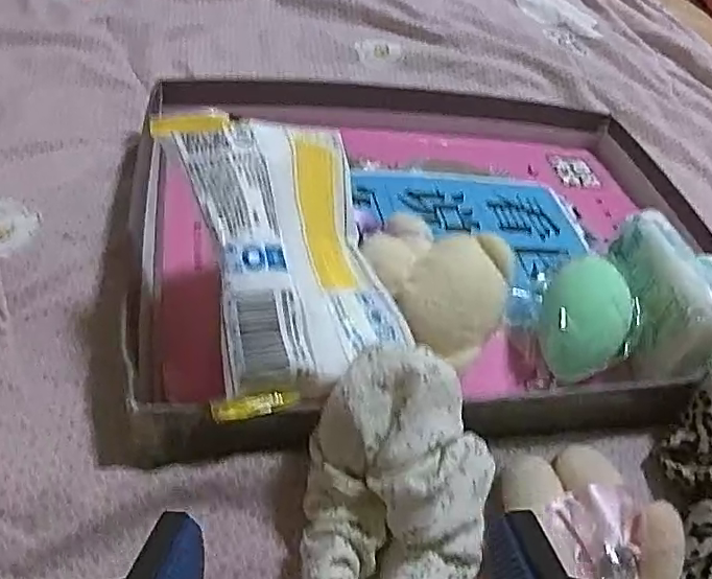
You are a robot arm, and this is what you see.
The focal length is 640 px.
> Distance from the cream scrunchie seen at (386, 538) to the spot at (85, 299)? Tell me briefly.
Straight line: 0.161 m.
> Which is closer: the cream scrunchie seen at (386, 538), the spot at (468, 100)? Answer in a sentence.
Pretty sure it's the cream scrunchie seen at (386, 538).
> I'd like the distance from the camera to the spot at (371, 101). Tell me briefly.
Maybe 0.382 m.
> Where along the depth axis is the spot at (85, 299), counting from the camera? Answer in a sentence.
It's roughly 0.258 m from the lens.
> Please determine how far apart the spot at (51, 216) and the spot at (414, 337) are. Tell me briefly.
~0.182 m
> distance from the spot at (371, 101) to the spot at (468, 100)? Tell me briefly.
Roughly 0.063 m.
